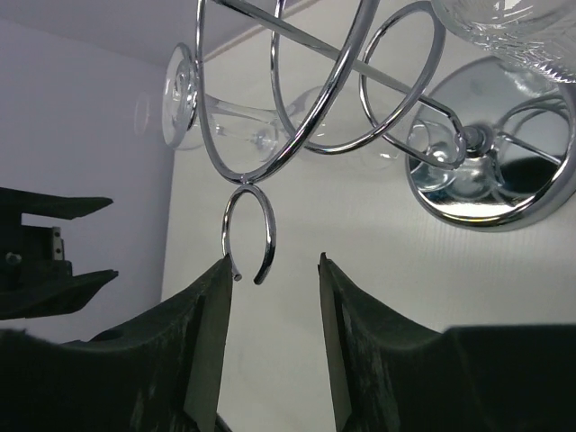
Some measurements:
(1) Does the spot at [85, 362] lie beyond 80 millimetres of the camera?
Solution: no
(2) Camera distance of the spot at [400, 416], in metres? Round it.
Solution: 0.05 metres.
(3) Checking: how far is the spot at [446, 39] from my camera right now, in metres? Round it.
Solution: 0.34 metres or so.
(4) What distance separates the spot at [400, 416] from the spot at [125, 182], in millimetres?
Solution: Close to 984 millimetres.
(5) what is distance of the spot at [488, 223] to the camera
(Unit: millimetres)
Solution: The camera is 286 millimetres from the spot at [488, 223].
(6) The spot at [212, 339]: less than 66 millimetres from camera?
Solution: no
